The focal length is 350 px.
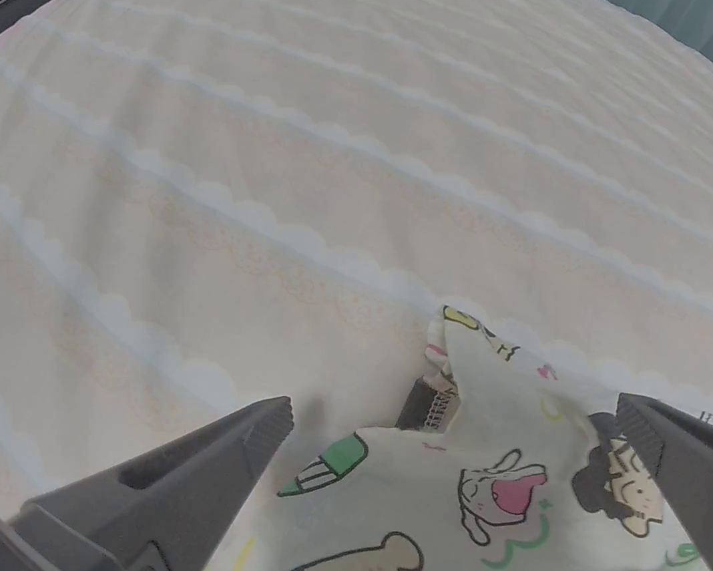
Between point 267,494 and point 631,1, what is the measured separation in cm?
145.8

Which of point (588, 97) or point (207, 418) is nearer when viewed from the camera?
point (207, 418)

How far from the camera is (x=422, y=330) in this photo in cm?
15.2

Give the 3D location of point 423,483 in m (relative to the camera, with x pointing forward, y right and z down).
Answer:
(0.117, 0.021, 0.072)

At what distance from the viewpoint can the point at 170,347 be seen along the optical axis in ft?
0.479

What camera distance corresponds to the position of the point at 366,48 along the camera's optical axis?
26.3cm

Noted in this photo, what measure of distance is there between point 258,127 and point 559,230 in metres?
0.199

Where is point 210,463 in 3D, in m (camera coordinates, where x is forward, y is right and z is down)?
(0.072, -0.032, 0.038)

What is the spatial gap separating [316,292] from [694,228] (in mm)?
292

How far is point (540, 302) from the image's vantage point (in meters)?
0.160

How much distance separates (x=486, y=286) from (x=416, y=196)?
0.064m

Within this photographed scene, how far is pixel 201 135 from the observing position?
0.665 ft

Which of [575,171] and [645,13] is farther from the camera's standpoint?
[645,13]

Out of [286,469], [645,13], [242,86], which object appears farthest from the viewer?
[645,13]

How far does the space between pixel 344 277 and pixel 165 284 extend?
8.4 centimetres

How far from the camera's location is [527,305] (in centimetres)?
15.9

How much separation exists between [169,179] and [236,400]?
0.126 metres

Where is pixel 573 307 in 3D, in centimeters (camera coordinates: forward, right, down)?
(15.9, 11.2, 1.5)

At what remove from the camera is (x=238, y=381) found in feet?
0.465

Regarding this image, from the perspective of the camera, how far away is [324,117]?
0.705 feet

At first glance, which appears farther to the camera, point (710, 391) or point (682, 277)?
point (682, 277)

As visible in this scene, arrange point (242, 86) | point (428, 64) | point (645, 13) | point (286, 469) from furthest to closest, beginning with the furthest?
point (645, 13) > point (428, 64) > point (242, 86) > point (286, 469)

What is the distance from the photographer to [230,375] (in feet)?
0.467
